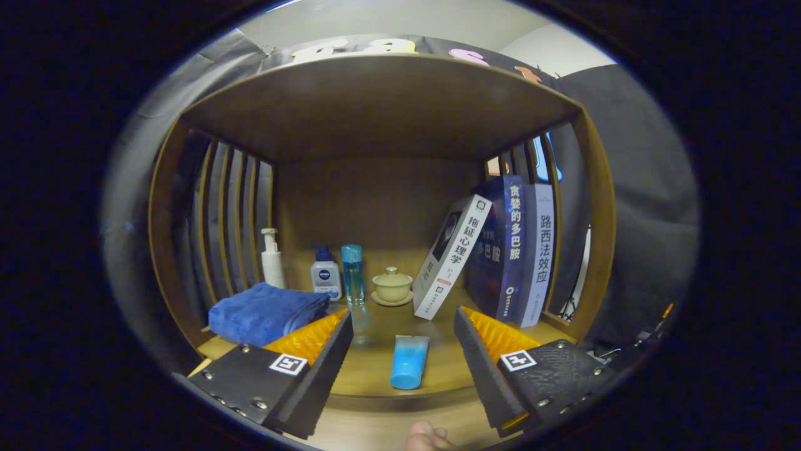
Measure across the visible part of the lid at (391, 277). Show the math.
Actual span ≈ 7.4 cm
Edges: (374, 277), (410, 277)
Span in the image = 410 - 374 = 36 px
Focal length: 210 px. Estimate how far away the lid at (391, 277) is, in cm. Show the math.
Depth = focal length × actual span / span in the image = 210 × 7.4 / 36 = 43.2 cm
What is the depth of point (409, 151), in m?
0.44
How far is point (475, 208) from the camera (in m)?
0.32
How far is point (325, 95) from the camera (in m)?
0.19
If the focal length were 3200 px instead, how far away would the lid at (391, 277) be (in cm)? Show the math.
Depth = focal length × actual span / span in the image = 3200 × 7.4 / 36 = 657.8 cm
